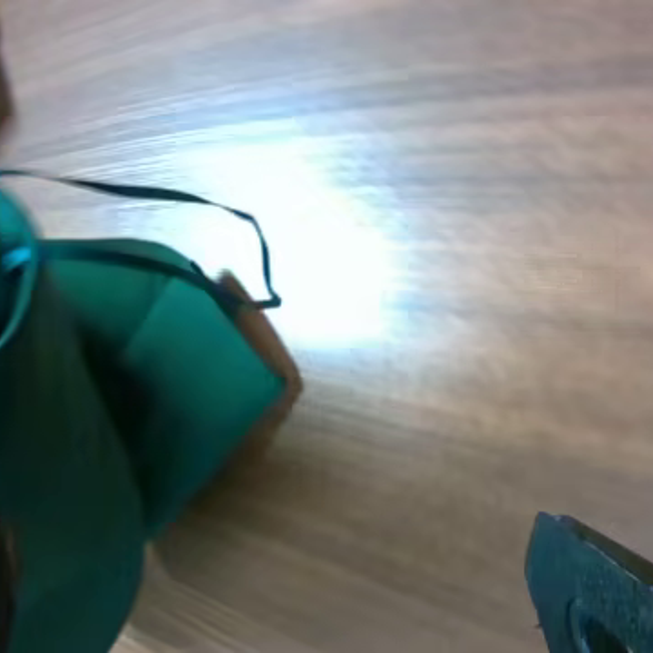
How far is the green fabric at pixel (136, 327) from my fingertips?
~271 mm
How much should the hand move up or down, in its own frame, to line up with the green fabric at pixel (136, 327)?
down by 75 mm
